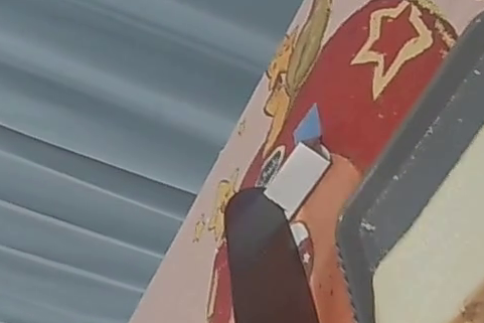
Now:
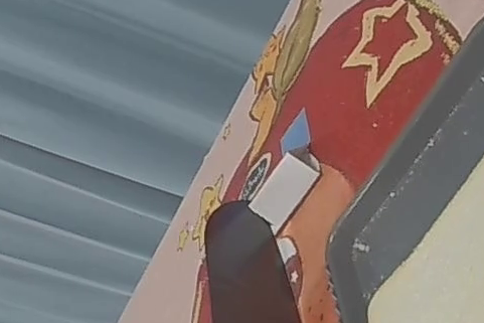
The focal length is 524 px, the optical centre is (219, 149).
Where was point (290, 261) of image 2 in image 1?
[302, 243]
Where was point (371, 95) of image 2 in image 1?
[377, 88]
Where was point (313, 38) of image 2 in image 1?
[324, 38]
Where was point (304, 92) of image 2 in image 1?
[316, 87]
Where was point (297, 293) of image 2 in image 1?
[308, 272]
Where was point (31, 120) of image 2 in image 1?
[48, 118]
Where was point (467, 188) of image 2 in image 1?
[460, 167]
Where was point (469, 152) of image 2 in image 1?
[462, 136]
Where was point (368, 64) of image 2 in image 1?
[375, 61]
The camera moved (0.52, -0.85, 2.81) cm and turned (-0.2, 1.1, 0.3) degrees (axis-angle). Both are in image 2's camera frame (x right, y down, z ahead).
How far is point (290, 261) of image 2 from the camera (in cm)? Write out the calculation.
In image 1: (302, 243)
Lens distortion: small
Without the rotation = (302, 243) rotated by (0.2, -1.1, -0.3) degrees = (292, 240)
Disparity in y = 240 - 261 = -21 px
Pixels from centre = 240 - 149 = 91 px
Depth = (focal length * move down - pixels from centre * move ahead) / disparity = (524 * (-0.85) - 91 * 2.81) / (-21) = (-445.4 - 255.71) / (-21) = -701.11 / (-21) = 33.4 cm
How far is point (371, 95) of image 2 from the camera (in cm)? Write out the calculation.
In image 1: (377, 88)
Lens distortion: small
Without the rotation = (377, 88) rotated by (0.2, -1.1, -0.3) degrees = (366, 86)
Disparity in y = 86 - 95 = -9 px, too small to triangulate
Estimated depth: about 31.1 cm
